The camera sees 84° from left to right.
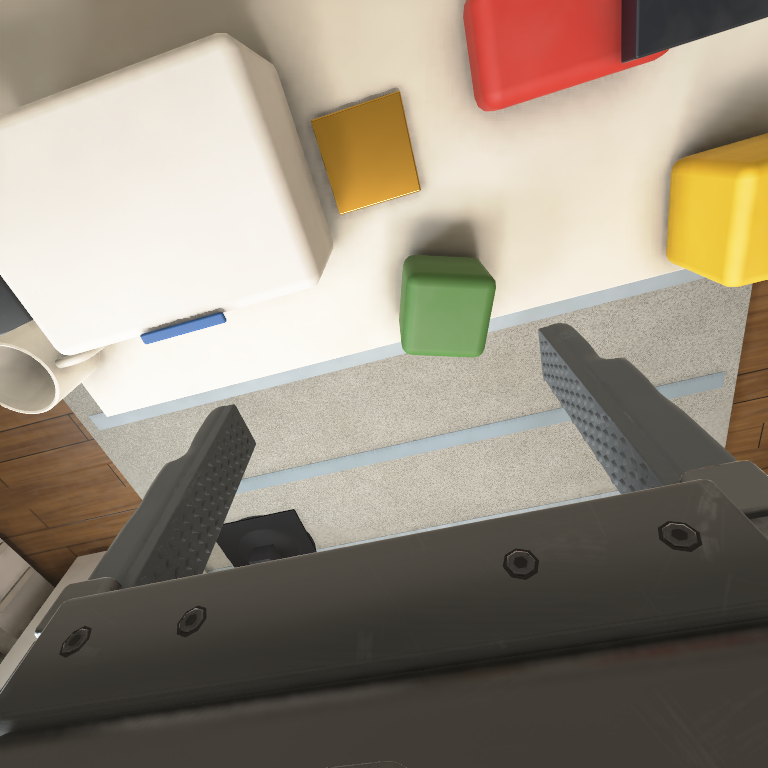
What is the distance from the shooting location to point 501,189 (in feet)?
1.467

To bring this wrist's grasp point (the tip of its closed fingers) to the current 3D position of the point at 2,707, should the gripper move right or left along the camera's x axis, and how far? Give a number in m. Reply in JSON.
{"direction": "left", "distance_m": 0.056}

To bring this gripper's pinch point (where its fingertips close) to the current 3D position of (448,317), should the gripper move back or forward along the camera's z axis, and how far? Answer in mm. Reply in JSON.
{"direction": "forward", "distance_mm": 269}

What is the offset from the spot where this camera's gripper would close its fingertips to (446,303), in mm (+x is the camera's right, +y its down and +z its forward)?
(61, -82, 262)

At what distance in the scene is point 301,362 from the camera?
0.549m

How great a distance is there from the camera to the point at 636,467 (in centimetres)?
8.8

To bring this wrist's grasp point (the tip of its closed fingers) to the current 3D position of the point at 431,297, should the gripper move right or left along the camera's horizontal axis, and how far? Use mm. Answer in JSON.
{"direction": "right", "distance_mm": 46}

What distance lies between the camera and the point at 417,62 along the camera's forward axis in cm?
39.2

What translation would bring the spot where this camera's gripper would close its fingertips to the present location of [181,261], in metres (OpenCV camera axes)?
(-0.166, -0.102, 0.190)

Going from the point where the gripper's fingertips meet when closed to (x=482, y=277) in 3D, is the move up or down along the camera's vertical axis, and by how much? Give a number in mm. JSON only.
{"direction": "up", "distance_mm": 106}

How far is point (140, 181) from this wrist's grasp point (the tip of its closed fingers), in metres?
0.287

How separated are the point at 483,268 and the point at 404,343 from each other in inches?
4.41

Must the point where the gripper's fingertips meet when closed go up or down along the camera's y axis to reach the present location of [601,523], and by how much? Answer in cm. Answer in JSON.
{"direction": "down", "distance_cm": 1.8}

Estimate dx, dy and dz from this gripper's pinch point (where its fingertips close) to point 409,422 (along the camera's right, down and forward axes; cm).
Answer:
(9.7, 14.6, 146.7)

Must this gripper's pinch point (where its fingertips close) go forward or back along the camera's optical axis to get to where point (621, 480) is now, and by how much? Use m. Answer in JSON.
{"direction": "back", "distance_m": 0.057}

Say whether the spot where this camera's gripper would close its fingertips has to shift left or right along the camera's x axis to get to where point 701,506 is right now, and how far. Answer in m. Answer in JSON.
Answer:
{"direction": "right", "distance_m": 0.043}

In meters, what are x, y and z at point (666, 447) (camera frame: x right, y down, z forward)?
(0.056, 0.013, 0.084)

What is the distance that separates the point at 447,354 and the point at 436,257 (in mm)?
109

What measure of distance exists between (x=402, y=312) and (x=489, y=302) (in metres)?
0.091

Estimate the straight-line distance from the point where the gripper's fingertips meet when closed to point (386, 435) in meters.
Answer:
1.511
